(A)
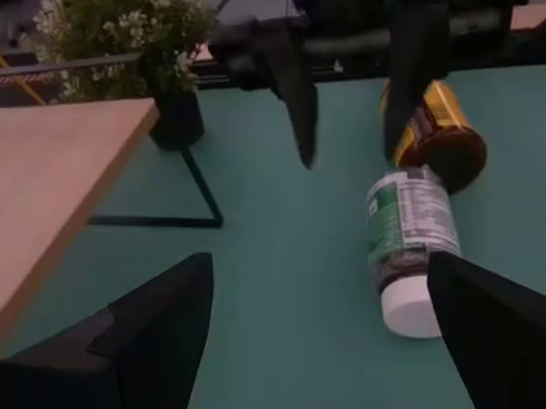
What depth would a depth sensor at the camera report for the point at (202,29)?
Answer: 42.6 cm
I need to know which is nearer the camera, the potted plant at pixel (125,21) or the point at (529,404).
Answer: the point at (529,404)
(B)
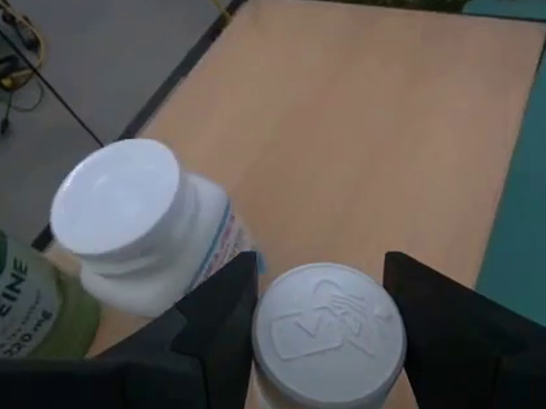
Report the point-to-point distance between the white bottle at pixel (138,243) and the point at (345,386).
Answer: 6.9 cm
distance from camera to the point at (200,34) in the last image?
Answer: 202.8 cm
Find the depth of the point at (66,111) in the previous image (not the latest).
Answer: 32.6 cm
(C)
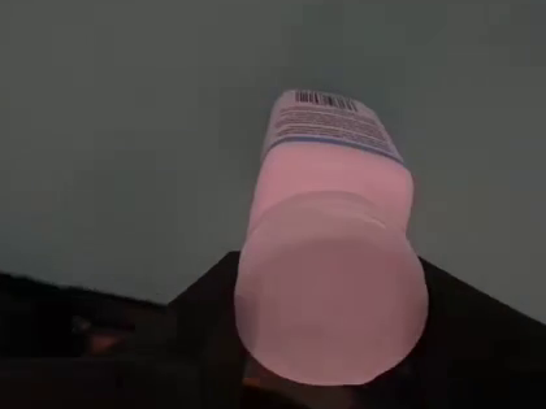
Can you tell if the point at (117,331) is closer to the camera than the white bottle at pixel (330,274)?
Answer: no
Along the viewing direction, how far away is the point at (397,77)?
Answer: 13.7 cm
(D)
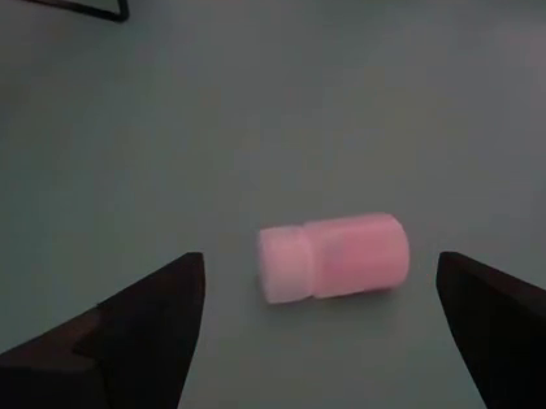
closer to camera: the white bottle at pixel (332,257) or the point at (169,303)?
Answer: the point at (169,303)
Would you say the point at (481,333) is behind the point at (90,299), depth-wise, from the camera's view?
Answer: no
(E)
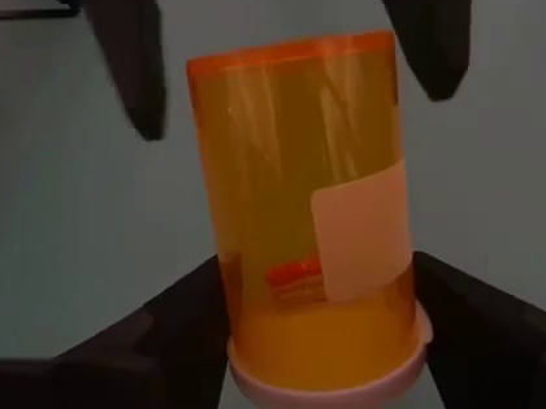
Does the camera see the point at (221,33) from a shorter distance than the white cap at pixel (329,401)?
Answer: no
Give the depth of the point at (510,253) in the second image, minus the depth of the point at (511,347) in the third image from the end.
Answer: 24.2 cm
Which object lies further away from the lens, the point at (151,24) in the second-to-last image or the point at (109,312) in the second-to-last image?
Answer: the point at (151,24) in the second-to-last image
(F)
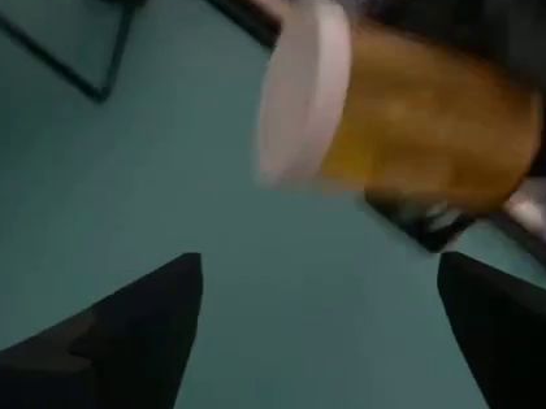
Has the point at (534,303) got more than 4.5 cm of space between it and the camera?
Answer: yes
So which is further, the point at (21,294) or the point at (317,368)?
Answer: the point at (317,368)
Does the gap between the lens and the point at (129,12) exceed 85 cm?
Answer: no
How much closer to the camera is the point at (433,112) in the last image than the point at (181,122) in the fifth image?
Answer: 16.8 cm
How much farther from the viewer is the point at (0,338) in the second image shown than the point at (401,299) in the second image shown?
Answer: 5.4 cm
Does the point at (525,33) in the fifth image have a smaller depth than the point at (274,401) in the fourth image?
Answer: no
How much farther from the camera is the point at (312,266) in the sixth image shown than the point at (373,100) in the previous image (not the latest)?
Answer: 26.7 cm
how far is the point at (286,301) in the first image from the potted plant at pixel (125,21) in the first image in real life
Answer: 27.7 cm
